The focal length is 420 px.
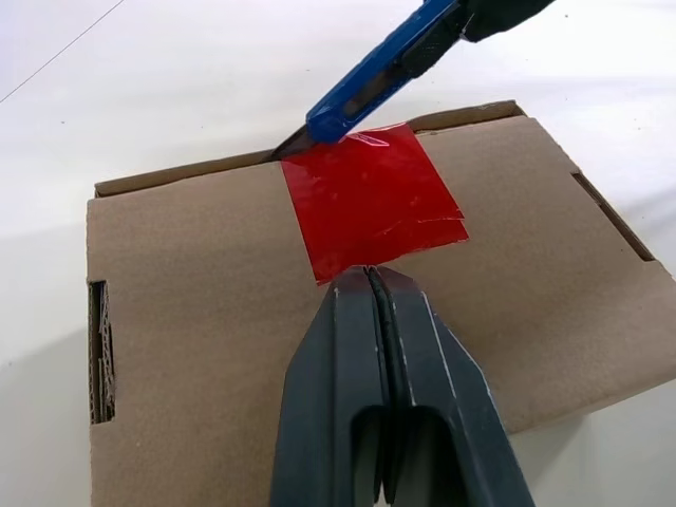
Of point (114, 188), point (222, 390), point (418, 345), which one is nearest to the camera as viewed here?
point (418, 345)

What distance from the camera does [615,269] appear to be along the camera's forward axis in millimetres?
112

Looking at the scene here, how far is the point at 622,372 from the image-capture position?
9.5cm

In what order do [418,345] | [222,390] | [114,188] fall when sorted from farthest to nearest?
[114,188]
[222,390]
[418,345]

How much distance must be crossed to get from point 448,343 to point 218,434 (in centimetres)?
5.1

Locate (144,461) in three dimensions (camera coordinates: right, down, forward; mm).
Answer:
(-38, 41, 82)

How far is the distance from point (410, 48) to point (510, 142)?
0.152 feet

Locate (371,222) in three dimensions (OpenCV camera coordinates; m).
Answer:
(0.010, -0.009, 0.120)

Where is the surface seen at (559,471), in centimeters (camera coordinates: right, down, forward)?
(7.1, 7.0, 13.1)

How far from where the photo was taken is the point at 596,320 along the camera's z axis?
102 millimetres

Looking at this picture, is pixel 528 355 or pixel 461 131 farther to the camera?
pixel 461 131

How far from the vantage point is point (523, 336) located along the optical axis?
100mm

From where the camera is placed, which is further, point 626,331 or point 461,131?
point 461,131

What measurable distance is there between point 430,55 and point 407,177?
0.125 feet

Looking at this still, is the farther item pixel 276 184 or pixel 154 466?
pixel 276 184

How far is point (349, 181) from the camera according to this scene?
0.423 ft

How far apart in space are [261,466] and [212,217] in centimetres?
6.6

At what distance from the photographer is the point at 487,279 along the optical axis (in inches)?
4.34

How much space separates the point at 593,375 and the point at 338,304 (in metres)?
0.065

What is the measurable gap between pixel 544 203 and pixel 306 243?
7.3cm

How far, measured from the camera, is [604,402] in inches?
3.66

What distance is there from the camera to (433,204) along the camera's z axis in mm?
124

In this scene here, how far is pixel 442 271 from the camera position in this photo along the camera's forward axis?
11.2 centimetres
